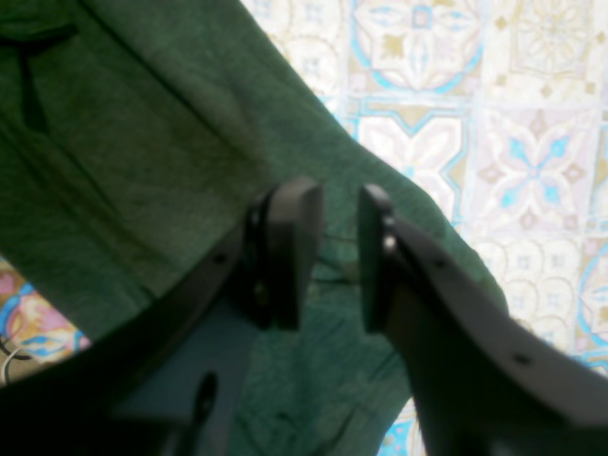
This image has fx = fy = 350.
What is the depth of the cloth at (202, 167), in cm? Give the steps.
Real span: about 17.9 cm
Edge pixels: (75, 324), (287, 64)
Span in pixels = sqrt((287 - 75)^2 + (324 - 64)^2) = 335 px
Depth = focal length * real span / span in pixels = 350 * 17.9 / 335 = 18.7 cm
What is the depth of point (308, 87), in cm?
19.2
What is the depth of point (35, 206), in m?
0.172
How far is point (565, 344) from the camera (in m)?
0.253
